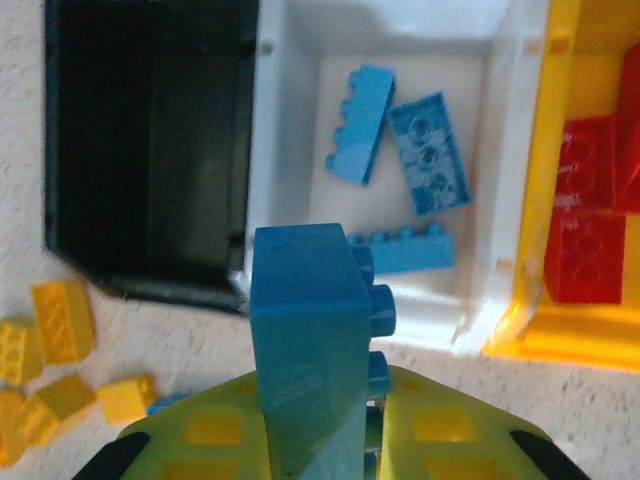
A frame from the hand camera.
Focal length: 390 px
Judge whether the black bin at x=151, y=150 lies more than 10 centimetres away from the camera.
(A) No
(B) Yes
B
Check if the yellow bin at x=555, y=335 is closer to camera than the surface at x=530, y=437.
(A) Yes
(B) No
B
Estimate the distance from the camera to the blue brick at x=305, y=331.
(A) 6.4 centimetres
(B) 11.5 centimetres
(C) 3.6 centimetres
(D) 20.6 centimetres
A
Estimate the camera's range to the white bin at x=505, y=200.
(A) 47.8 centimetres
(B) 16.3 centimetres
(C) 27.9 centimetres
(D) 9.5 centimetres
B
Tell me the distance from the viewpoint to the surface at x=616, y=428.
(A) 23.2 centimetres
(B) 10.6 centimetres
A
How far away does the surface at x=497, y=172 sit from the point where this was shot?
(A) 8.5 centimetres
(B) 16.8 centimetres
B
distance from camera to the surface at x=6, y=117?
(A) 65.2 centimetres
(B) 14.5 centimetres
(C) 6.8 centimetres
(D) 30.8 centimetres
D
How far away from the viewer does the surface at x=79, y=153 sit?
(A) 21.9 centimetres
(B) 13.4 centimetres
A
